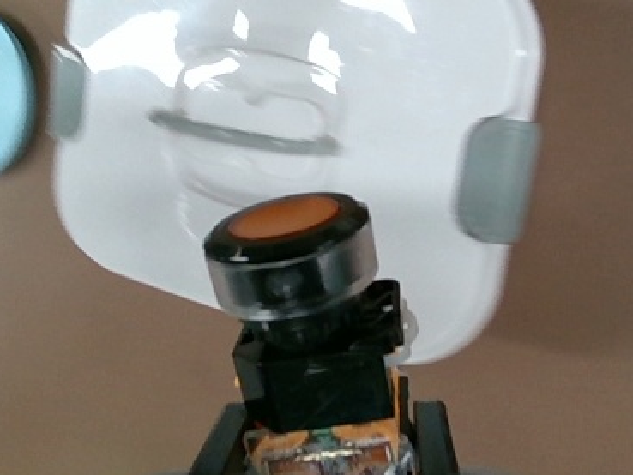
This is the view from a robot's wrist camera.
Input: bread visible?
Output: no
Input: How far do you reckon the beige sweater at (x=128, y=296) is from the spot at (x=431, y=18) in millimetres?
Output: This image doesn't seem to have a beige sweater in it.
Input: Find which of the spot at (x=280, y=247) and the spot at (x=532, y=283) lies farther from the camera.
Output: the spot at (x=532, y=283)
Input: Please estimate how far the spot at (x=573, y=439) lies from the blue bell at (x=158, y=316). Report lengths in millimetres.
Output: I'd need a view that shows the blue bell, and this one doesn't.
